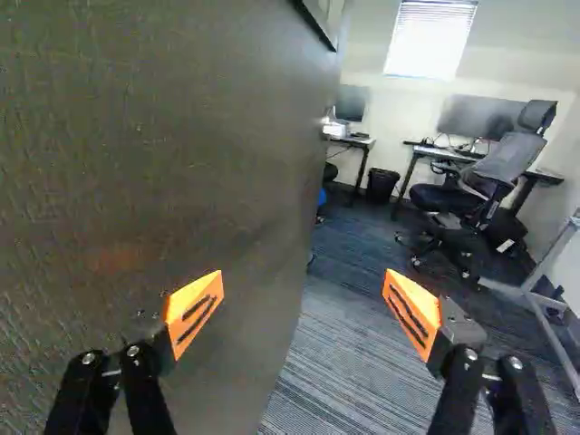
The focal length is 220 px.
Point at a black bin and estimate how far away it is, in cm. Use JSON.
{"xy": [383, 180], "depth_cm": 269.4}
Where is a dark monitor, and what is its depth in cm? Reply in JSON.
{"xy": [351, 101], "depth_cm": 253.6}
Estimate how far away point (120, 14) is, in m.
0.118
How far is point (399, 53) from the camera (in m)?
2.315
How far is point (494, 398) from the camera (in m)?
0.098
